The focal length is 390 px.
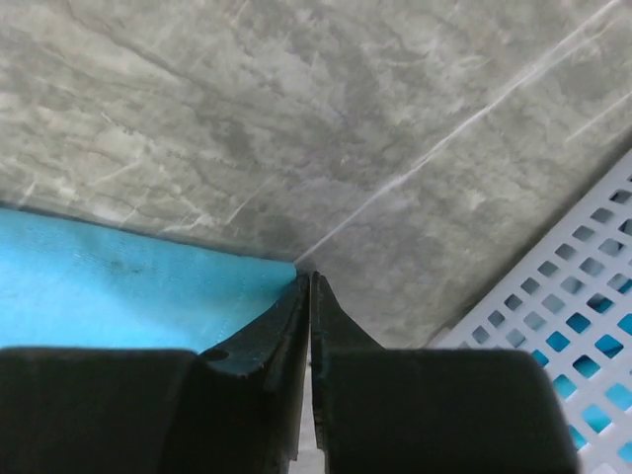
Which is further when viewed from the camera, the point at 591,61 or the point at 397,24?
the point at 591,61

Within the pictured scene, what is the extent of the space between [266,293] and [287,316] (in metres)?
0.043

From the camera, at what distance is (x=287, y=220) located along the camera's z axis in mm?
134

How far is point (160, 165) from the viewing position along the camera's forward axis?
0.109 metres

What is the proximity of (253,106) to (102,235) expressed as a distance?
0.188ft

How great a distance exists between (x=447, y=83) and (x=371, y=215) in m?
0.052

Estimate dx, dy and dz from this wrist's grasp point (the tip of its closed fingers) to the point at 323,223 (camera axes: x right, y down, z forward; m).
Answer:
(0.005, -0.023, -0.009)

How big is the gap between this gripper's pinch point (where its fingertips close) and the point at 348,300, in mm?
25

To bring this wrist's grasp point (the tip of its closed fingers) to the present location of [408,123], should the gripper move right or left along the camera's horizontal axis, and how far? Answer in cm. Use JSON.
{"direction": "right", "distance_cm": 3.4}

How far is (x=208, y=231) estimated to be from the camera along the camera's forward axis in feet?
0.411

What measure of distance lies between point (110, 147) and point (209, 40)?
0.125ft

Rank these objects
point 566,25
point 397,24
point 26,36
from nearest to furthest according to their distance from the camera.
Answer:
1. point 26,36
2. point 397,24
3. point 566,25

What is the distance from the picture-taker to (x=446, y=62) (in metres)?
0.125

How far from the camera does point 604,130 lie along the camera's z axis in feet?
0.558

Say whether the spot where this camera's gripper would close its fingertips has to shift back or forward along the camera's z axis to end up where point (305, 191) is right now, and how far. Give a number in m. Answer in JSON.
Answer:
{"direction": "back", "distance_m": 0.019}

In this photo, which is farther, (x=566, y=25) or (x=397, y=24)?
(x=566, y=25)

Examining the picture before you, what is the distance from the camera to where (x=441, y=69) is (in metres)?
0.125

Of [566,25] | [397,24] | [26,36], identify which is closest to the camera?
[26,36]

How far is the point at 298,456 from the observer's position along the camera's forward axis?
0.083 m

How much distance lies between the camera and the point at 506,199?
0.557 ft

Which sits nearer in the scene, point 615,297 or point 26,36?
point 26,36

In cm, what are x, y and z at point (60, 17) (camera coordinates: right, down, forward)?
(-5.8, -4.8, 8.5)

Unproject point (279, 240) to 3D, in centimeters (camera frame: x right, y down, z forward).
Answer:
(-1.5, 0.2, 13.7)

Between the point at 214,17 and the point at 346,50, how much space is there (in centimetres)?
3.7

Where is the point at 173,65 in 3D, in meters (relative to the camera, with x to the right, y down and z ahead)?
(-0.038, -0.043, 0.097)

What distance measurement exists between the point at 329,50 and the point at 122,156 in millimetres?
64

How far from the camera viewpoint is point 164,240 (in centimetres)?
12.1
